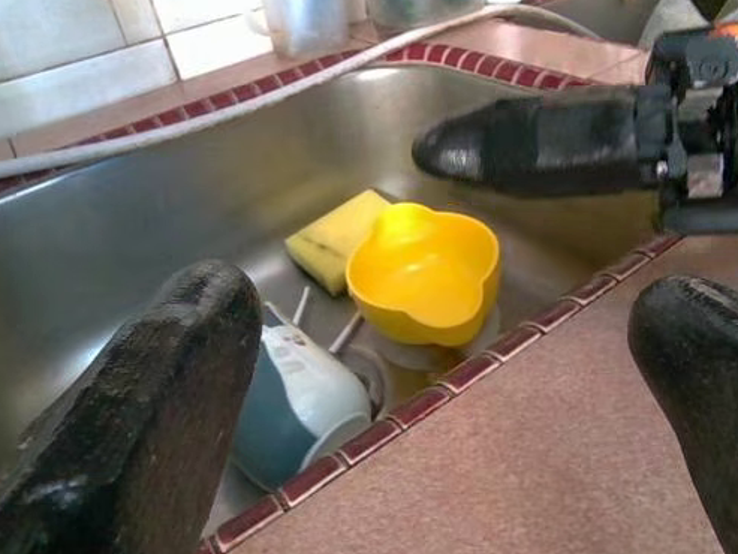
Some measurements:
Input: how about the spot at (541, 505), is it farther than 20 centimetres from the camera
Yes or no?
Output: No
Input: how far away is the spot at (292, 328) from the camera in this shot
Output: 36.1 centimetres
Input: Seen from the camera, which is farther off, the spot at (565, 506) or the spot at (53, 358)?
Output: The spot at (53, 358)
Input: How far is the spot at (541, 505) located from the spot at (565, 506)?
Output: 0.6 centimetres
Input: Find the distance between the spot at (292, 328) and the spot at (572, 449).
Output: 22.1 centimetres
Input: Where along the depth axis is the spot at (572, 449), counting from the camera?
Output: 16.4 centimetres
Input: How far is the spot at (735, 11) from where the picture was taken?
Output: 16.0 centimetres
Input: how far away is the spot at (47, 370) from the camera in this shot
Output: 42.3 centimetres
